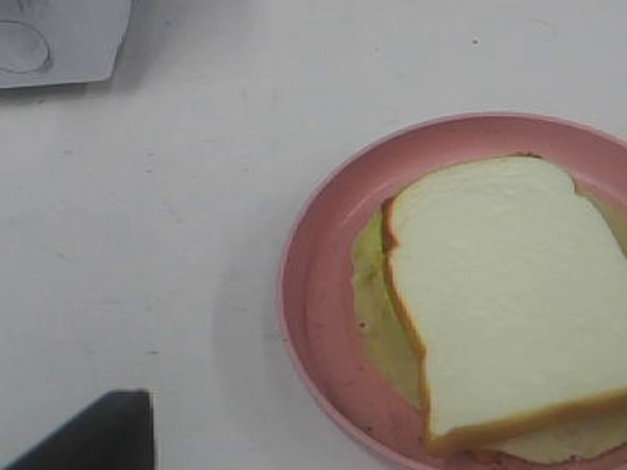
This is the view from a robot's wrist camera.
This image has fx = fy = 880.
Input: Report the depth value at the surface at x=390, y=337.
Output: About 15.3 in.
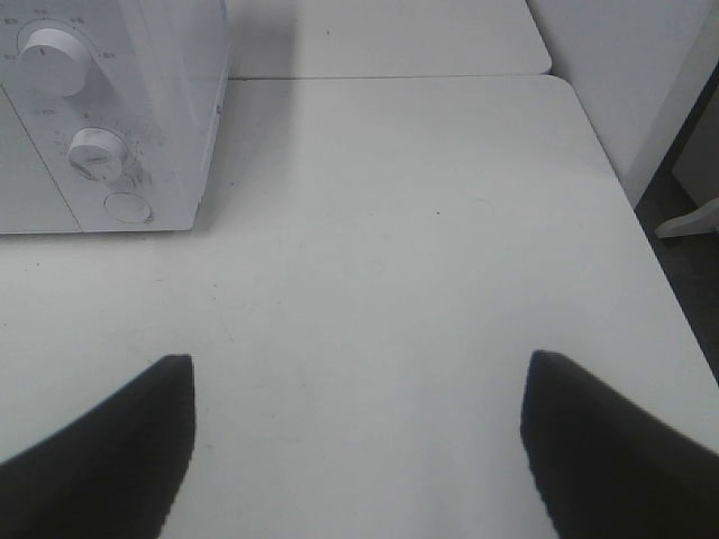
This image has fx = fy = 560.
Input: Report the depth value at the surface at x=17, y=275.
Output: About 18.5 in.
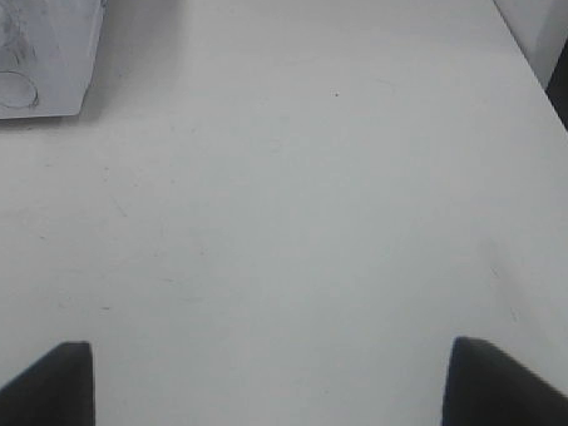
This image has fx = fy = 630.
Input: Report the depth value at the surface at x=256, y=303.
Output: About 16.2 in.
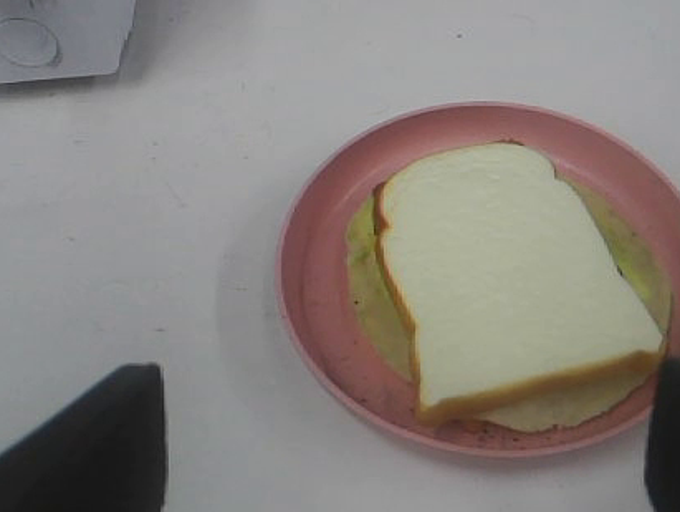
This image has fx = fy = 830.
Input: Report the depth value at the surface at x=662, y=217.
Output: About 16.5 in.
